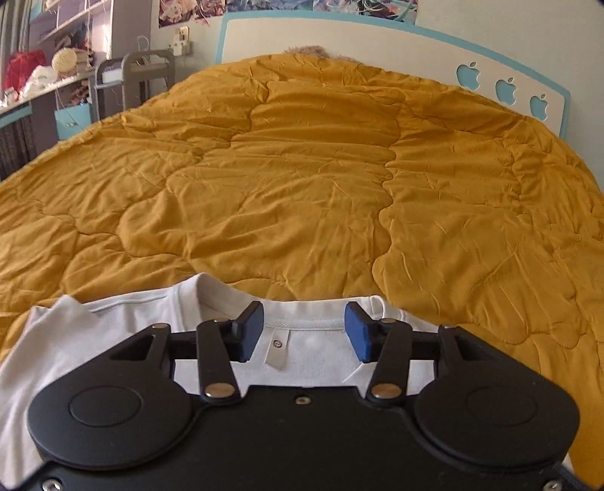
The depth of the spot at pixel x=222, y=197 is 0.388 m.
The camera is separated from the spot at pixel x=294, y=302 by 0.241 m.
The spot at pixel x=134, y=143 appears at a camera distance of 0.511 m.
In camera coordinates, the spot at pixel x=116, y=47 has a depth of 0.844 m.
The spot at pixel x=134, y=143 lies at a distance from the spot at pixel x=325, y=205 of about 0.454 m.
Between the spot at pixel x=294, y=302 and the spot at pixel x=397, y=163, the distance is 0.445 m.
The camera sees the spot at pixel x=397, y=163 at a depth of 0.565 m.
